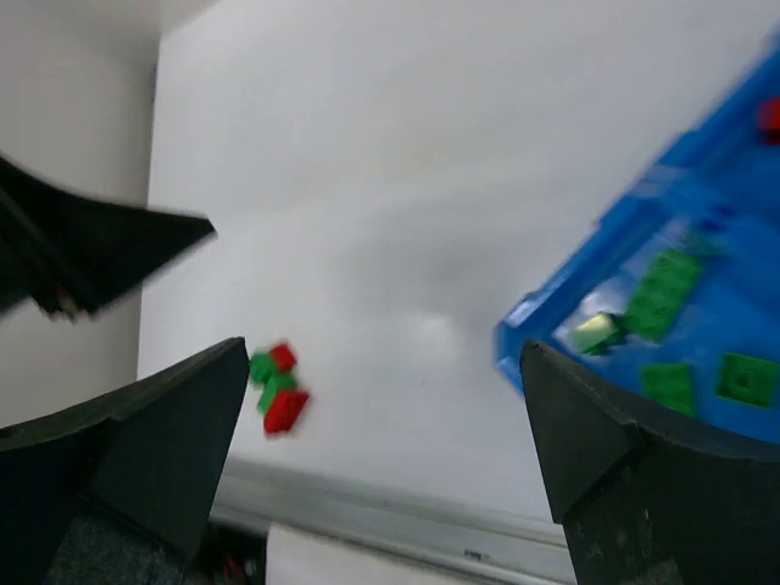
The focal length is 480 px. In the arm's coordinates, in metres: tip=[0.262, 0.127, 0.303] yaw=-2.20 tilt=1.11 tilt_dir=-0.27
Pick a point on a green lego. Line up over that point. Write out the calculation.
Green lego: pixel (748, 378)
Spot straight below the gripper: (596, 351)
Offset right in the image ≈ 0.094 m
Offset up in the image ≈ -0.018 m
Image right, in the arm's axes = (cos(yaw), sin(yaw)) = (cos(-2.20), sin(-2.20)) = (-0.589, -0.808)
Image up, in the arm's axes = (-sin(yaw), cos(yaw)) = (0.808, -0.589)
Move = offset right · image right + offset up · image up = 0.094 · (-0.589, -0.808) + (-0.018) · (0.808, -0.589) = (-0.070, -0.065) m
New position = tip + move = (0.262, 0.127) + (-0.070, -0.065) = (0.192, 0.062) m
Length of the move = √((-0.070)² + (-0.065)²) = 0.096 m
Lined up to begin with (within 0.02 m)? 0.096 ≥ 0.02, so no
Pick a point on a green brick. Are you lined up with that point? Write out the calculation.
Green brick: pixel (667, 384)
Spot straight below the gripper: (596, 351)
Offset right in the image ≈ 0.045 m
Offset up in the image ≈ -0.024 m
Image right, in the arm's axes = (cos(yaw), sin(yaw)) = (cos(-2.20), sin(-2.20)) = (-0.589, -0.808)
Image up, in the arm's axes = (-sin(yaw), cos(yaw)) = (0.808, -0.589)
Move = offset right · image right + offset up · image up = 0.045 · (-0.589, -0.808) + (-0.024) · (0.808, -0.589) = (-0.046, -0.022) m
New position = tip + move = (0.262, 0.127) + (-0.046, -0.022) = (0.216, 0.105) m
Length of the move = √((-0.046)² + (-0.022)²) = 0.051 m
Lined up (within 0.02 m)? 0.051 ≥ 0.02, so no
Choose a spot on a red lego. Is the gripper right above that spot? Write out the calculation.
Red lego: pixel (285, 408)
Spot straight below the gripper: (596, 351)
Offset right in the image ≈ -0.336 m
Offset up in the image ≈ -0.068 m
Image right, in the arm's axes = (cos(yaw), sin(yaw)) = (cos(-2.20), sin(-2.20)) = (-0.589, -0.808)
Image up, in the arm's axes = (-sin(yaw), cos(yaw)) = (0.808, -0.589)
Move = offset right · image right + offset up · image up = -0.336 · (-0.589, -0.808) + (-0.068) · (0.808, -0.589) = (0.143, 0.312) m
New position = tip + move = (0.262, 0.127) + (0.143, 0.312) = (0.405, 0.439) m
Length of the move = √(0.143² + 0.312²) = 0.343 m
Lined up (within 0.02 m)? 0.343 ≥ 0.02, so no
